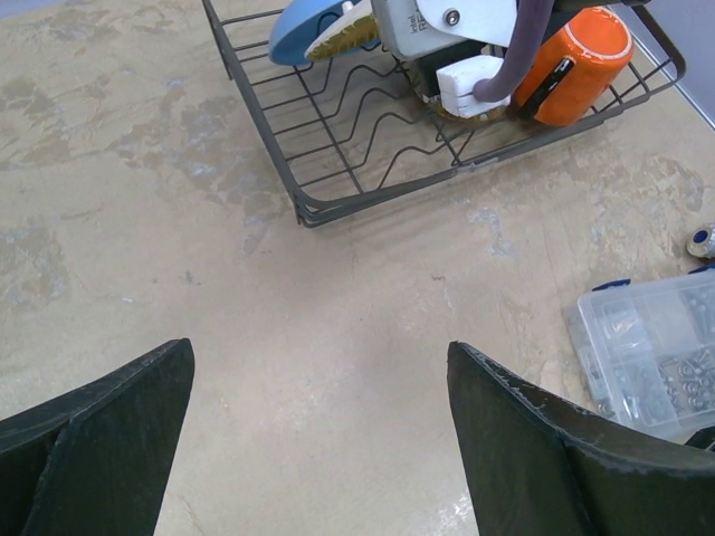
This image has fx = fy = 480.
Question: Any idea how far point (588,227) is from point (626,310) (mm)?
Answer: 107

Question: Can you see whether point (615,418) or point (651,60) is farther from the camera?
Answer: point (651,60)

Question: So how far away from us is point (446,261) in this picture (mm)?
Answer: 472

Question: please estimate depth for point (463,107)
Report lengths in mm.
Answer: 161

